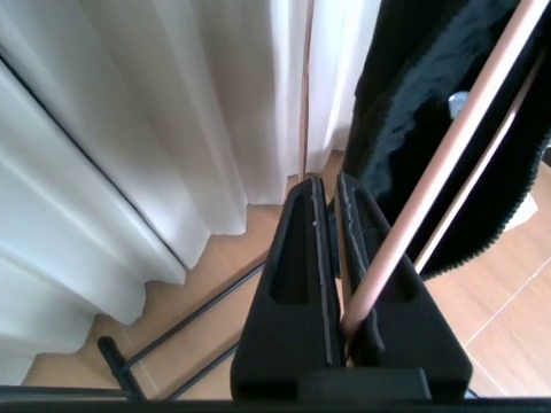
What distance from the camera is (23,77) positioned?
49.9 cm

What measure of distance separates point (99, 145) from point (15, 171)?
12.6cm

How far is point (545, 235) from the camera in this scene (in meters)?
1.303

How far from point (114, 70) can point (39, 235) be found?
35.9 cm

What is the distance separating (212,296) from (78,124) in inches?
30.07

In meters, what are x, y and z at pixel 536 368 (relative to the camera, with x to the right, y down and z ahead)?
(0.811, 0.505, 1.096)

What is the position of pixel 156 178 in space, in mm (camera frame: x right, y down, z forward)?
(-257, -61, 833)

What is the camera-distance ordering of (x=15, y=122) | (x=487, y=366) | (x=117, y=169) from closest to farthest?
(x=15, y=122) → (x=117, y=169) → (x=487, y=366)

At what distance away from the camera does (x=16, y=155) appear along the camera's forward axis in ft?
1.935

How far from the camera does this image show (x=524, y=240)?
4.255 feet

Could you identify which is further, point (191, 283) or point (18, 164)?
point (191, 283)

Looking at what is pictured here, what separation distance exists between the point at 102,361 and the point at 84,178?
714 millimetres

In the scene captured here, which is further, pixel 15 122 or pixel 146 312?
pixel 146 312

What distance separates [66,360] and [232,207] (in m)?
0.684

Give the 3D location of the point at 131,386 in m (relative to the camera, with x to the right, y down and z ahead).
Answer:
(-0.413, 0.519, 1.099)

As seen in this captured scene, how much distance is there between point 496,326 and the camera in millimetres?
1163

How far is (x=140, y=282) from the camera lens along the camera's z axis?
3.775ft

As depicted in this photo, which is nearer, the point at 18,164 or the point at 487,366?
the point at 18,164

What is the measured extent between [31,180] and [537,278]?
57.86 inches

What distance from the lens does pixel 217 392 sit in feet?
3.598

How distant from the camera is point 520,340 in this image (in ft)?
3.734

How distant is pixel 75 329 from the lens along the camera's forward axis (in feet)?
3.552

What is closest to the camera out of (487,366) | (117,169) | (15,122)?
(15,122)
